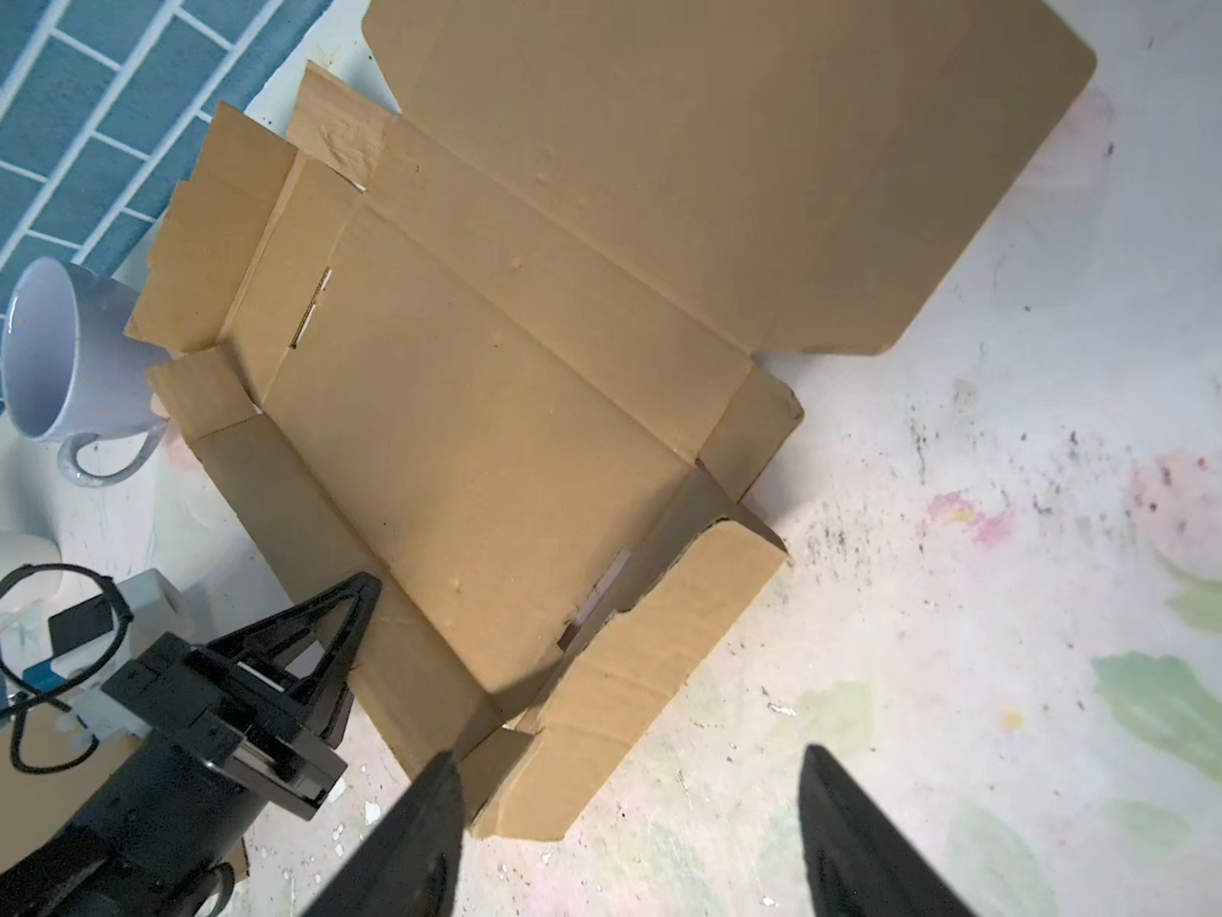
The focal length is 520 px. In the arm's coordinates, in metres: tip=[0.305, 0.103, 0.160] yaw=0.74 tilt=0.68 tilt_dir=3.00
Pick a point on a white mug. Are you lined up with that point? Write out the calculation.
White mug: pixel (93, 383)
Going straight down, the gripper lands at: (773, 617)
Gap right in the picture ≈ -0.421 m
Gap up in the picture ≈ 0.122 m
Picture right, in the arm's axes = (cos(yaw), sin(yaw)) = (cos(0.74), sin(0.74)) = (0.738, 0.674)
Picture up, in the arm's axes = (-sin(yaw), cos(yaw)) = (-0.674, 0.738)
Move = gap right * picture right + gap up * picture up = -0.421 * (0.738, 0.674) + 0.122 * (-0.674, 0.738) = (-0.393, -0.194) m
Target = tip + move = (0.305, 0.103) + (-0.393, -0.194) = (-0.088, -0.091) m
Length of the move = sqrt((-0.393)^2 + (-0.194)^2) = 0.438 m
Lined up (within 0.02 m)? 0.438 >= 0.02, so no
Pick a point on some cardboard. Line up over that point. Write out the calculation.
Cardboard: pixel (470, 396)
Going straight down, the gripper lands at: (773, 617)
Gap right in the picture ≈ -0.158 m
Gap up in the picture ≈ 0.101 m
Picture right, in the arm's axes = (cos(yaw), sin(yaw)) = (cos(0.74), sin(0.74)) = (0.738, 0.674)
Picture up, in the arm's axes = (-sin(yaw), cos(yaw)) = (-0.674, 0.738)
Move = gap right * picture right + gap up * picture up = -0.158 * (0.738, 0.674) + 0.101 * (-0.674, 0.738) = (-0.185, -0.032) m
Target = tip + move = (0.305, 0.103) + (-0.185, -0.032) = (0.120, 0.071) m
Length of the move = sqrt((-0.185)^2 + (-0.032)^2) = 0.188 m
Lined up before moving (within 0.02 m)? 0.188 >= 0.02, so no
